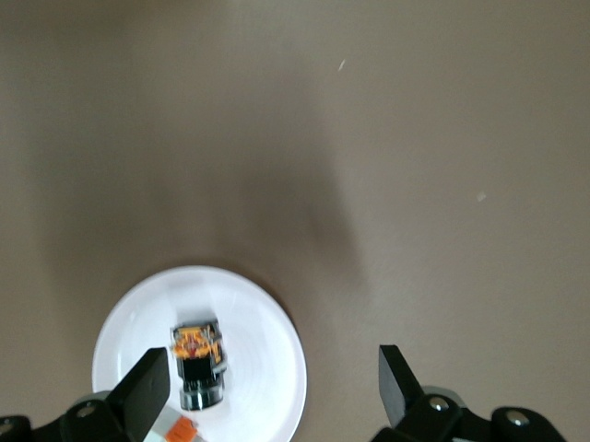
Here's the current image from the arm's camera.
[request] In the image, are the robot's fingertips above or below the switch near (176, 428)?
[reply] Above
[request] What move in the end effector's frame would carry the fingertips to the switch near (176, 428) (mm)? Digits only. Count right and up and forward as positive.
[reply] -91, -132, 125
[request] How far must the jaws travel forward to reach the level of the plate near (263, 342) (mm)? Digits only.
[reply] 143
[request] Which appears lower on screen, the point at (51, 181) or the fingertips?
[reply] The fingertips
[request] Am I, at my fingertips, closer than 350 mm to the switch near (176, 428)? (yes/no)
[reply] Yes
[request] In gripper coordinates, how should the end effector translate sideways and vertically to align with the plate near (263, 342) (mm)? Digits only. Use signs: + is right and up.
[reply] -18, -62
